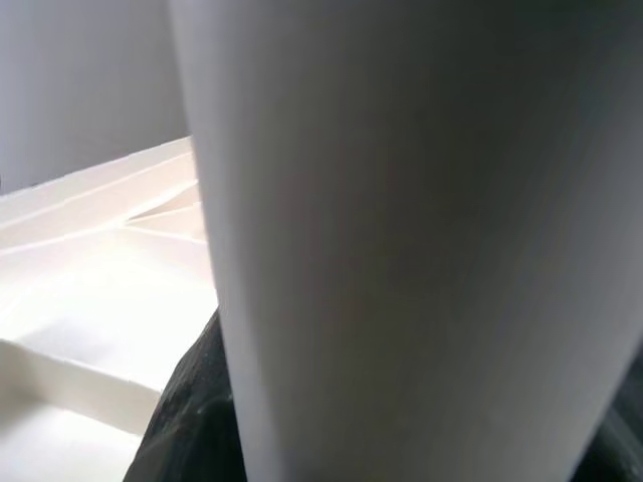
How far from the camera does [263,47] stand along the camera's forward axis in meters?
0.047

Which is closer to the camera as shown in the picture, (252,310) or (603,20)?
(603,20)

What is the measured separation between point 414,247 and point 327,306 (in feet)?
0.048

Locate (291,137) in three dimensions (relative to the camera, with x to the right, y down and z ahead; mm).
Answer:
(-4, -12, 51)

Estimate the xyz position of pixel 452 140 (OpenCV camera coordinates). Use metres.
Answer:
(0.015, -0.011, 0.047)

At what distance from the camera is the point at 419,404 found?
0.199 feet

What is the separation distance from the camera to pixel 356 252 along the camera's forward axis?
5.3 centimetres

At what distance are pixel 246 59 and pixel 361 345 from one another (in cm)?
4.1

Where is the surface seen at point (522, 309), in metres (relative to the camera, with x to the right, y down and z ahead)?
(0.027, 0.010, 0.055)

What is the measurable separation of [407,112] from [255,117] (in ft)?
0.062

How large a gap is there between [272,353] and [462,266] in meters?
0.031

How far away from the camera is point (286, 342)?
0.198ft

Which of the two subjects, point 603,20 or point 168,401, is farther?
point 168,401

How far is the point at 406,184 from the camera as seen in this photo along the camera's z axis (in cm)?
5.0

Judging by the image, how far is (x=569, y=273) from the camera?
5.3cm

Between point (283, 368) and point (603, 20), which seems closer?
point (603, 20)

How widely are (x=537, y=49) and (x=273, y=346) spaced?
0.051 meters

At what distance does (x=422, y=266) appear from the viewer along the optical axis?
2.08 inches

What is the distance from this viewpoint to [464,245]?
52 mm

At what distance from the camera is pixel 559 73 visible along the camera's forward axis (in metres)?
0.045
